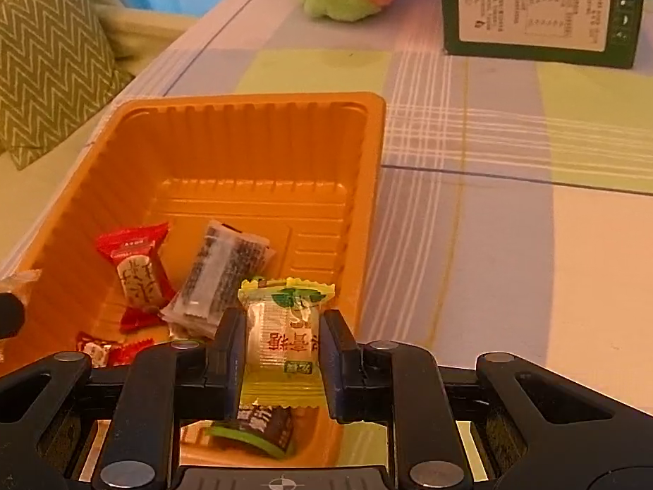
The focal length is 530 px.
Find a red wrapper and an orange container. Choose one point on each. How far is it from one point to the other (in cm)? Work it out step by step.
Red wrapper: pixel (132, 250), depth ≈ 32.4 cm
Orange container: pixel (288, 168), depth ≈ 40.4 cm
Difference in the image plane ≈ 11.4 cm
Depth difference = 40.4 - 32.4 = 8.0 cm
Distance = √(difference in the image plane² + depth difference²) = √(11.4² + 8.0²) = 13.9 cm
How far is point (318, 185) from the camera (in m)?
0.40
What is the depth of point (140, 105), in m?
0.41
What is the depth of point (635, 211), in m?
0.32
